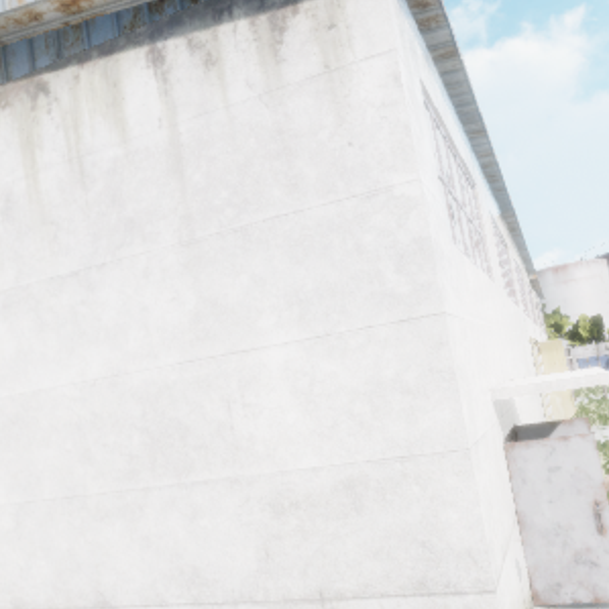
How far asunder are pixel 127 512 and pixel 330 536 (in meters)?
2.51

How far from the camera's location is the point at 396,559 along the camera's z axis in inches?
250

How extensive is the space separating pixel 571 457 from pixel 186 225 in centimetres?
583

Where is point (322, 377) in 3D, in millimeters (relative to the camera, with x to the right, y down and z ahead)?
(189, 769, 6775)

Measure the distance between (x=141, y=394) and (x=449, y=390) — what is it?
3.55 m

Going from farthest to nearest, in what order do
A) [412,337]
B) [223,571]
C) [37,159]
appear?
[37,159], [223,571], [412,337]

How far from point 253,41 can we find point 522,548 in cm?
727

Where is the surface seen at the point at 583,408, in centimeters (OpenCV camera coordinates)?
(1483, 554, 3435)

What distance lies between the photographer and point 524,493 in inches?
346

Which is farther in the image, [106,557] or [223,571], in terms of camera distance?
[106,557]

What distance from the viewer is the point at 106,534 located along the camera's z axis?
7.63 metres

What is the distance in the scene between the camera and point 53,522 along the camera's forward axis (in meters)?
7.93

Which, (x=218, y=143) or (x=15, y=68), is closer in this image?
(x=218, y=143)

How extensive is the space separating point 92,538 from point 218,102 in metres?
5.31

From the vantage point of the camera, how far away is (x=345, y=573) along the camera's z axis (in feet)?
21.5

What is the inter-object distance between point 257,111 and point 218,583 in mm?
5209

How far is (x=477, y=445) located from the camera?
6.73m

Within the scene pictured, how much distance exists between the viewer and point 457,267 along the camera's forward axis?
26.0ft

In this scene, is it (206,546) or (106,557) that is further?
(106,557)

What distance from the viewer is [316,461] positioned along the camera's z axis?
6.73m

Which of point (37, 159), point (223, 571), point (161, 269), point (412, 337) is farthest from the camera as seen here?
point (37, 159)

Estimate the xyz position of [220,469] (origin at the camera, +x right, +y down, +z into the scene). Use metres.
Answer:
(-0.92, 1.82, 7.14)

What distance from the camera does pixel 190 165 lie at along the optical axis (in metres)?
7.54
